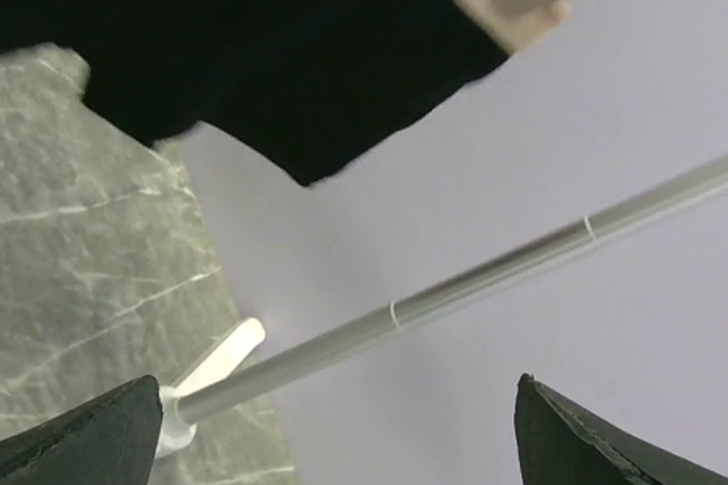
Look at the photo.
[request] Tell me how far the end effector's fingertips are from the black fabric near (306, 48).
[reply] 23.7 centimetres
